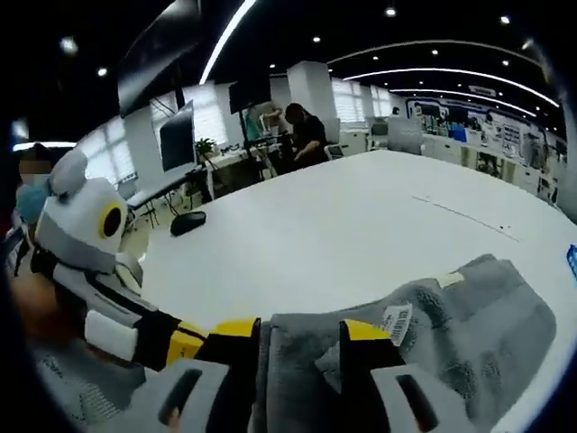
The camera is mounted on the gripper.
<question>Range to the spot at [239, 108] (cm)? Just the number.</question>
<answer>151.9</answer>
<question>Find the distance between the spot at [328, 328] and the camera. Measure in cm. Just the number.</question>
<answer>14.4</answer>
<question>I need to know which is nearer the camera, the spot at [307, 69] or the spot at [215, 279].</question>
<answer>spot at [215, 279]</answer>
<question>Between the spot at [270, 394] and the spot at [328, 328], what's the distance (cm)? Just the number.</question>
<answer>7.3</answer>
